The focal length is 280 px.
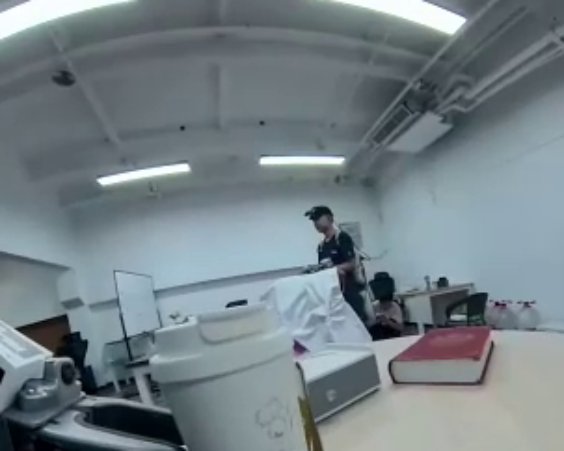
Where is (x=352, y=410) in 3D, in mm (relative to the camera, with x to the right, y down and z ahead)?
(99, 289, 368)

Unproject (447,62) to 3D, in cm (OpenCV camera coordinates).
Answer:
(173.9, -205.3, 292.7)

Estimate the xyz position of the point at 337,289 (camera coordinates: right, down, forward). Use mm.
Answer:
(263, 305, 1332)

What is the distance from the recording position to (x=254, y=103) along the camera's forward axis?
13.341 ft

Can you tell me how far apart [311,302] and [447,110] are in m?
3.16

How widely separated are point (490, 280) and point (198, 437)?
3780mm

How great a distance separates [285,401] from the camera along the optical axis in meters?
0.13

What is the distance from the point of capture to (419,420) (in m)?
0.28

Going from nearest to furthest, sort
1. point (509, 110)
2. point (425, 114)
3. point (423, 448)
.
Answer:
1. point (423, 448)
2. point (509, 110)
3. point (425, 114)

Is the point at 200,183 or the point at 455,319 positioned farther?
the point at 200,183

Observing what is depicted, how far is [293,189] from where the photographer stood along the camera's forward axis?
5.74 metres

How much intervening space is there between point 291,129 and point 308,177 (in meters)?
1.25

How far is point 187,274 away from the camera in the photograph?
202.86 inches

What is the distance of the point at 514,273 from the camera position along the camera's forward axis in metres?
2.46

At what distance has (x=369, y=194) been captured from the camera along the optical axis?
588.0 centimetres

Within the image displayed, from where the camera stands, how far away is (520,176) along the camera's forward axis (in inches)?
98.18

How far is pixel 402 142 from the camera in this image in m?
3.97

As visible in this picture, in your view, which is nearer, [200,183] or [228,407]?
[228,407]

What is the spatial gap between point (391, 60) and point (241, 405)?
3.98 m

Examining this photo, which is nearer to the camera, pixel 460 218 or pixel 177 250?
pixel 460 218

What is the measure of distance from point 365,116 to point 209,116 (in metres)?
2.27

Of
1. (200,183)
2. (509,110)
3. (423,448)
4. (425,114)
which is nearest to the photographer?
(423,448)

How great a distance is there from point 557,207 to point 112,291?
6.56m
